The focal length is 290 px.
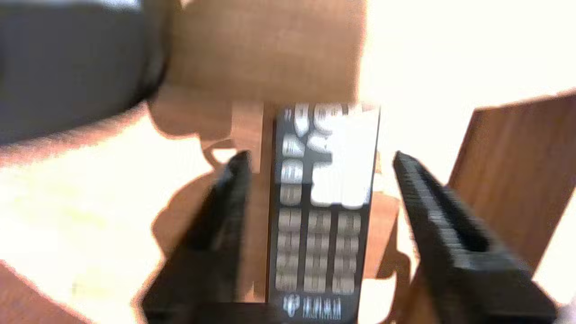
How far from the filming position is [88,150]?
15.3 cm

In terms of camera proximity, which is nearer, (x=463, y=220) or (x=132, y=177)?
(x=463, y=220)

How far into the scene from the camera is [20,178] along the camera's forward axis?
0.516 feet

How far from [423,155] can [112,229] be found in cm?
17.3

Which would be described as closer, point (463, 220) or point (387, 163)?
point (463, 220)

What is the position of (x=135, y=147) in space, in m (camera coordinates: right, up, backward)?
(-0.081, 0.009, -0.153)

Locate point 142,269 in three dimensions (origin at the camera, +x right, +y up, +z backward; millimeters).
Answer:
(-85, -62, -168)

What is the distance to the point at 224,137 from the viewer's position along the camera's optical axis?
0.493 feet

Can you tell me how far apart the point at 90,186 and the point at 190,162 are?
5.8 centimetres

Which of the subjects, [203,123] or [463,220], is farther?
[203,123]

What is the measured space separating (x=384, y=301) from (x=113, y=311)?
162 millimetres

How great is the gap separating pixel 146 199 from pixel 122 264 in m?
0.044

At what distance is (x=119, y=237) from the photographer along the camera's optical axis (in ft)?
0.537

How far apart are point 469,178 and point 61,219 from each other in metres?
0.217

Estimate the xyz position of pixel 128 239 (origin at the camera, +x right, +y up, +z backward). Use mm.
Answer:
(-91, -43, -164)

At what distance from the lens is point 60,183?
158mm

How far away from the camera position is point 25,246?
0.167m

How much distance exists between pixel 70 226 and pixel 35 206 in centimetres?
2.2

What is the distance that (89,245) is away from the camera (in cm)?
16.5

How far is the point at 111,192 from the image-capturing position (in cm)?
15.8

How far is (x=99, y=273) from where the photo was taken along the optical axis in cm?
16.9
